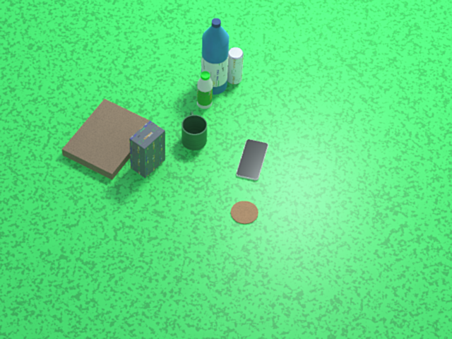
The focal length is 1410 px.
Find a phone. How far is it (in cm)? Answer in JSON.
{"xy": [252, 159], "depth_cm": 454.7}
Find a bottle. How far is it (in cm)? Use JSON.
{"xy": [215, 55], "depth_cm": 456.1}
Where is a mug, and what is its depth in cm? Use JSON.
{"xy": [194, 132], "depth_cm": 461.3}
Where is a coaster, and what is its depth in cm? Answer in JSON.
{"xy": [244, 212], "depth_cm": 442.7}
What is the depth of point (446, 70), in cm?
481.6
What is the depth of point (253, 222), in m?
4.411
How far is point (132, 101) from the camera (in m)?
4.689
